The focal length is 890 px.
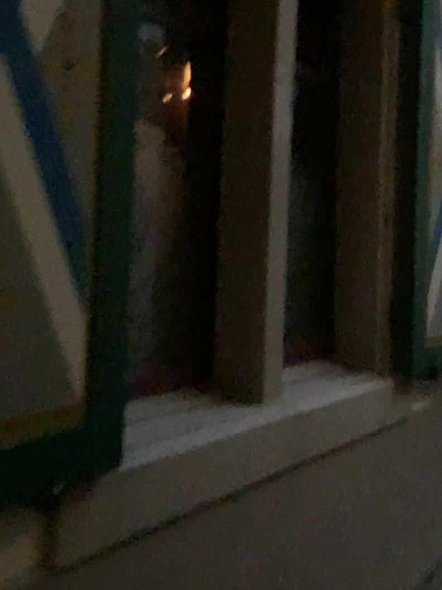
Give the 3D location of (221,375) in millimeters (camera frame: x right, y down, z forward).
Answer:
(0, 223, 2511)

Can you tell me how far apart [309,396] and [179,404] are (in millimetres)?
513

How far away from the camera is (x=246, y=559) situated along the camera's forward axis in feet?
7.71

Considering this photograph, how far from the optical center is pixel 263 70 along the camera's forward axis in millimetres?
2439

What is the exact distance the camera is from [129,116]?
1740 mm

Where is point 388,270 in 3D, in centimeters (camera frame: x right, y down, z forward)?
(59, -9, 316)

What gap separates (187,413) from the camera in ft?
7.63

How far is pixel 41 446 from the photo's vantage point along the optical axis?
1.58 m

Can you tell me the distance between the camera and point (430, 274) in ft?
10.9

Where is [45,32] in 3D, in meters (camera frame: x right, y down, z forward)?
(-0.30, -0.46, 1.51)

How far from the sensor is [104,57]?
1.65 metres

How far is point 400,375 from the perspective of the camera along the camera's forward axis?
3234mm

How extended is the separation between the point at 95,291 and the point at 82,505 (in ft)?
1.38

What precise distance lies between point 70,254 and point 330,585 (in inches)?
64.6

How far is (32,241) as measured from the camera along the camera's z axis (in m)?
1.53
